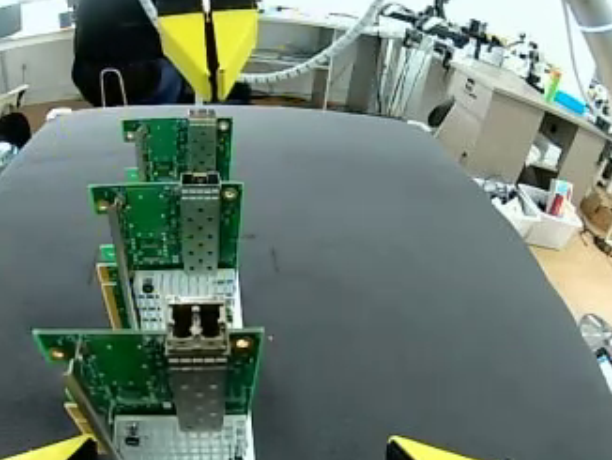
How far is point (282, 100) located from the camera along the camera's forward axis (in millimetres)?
2947

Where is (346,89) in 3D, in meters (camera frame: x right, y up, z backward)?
(0.335, 1.089, -2.914)

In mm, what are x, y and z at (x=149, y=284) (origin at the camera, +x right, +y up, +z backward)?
(-75, -25, -177)

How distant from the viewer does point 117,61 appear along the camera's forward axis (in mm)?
1563

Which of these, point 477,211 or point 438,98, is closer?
point 477,211

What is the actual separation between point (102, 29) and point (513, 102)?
6.465 feet

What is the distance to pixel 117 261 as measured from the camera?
0.541 ft

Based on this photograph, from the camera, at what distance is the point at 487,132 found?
6.020 ft

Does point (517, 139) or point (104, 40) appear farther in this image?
point (517, 139)

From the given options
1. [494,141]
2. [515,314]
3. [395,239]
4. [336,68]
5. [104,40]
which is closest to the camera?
[515,314]

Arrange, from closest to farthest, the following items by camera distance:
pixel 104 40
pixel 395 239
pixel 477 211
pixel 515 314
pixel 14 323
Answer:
pixel 14 323
pixel 515 314
pixel 395 239
pixel 477 211
pixel 104 40

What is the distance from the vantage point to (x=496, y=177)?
2.01m

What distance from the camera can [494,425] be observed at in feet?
0.83

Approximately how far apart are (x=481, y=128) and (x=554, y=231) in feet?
2.39

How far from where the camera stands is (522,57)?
2484mm

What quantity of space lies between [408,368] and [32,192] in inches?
17.50

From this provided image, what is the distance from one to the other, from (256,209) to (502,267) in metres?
0.29

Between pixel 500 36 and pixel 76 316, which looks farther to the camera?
pixel 500 36

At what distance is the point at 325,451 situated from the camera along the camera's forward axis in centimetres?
21.9

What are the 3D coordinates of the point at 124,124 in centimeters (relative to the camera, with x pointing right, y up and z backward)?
(-10.2, 6.5, -20.7)

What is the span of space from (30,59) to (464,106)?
3039 mm

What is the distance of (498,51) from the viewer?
92.83 inches

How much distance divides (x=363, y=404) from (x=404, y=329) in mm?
85
